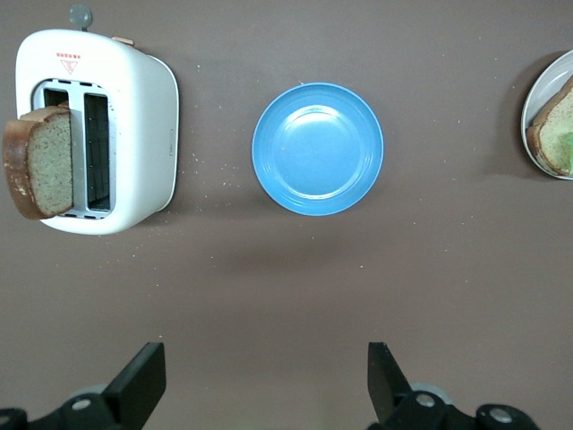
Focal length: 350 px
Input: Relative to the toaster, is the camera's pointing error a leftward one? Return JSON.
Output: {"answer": "no"}
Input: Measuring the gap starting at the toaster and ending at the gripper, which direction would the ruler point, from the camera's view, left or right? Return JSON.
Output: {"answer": "right"}
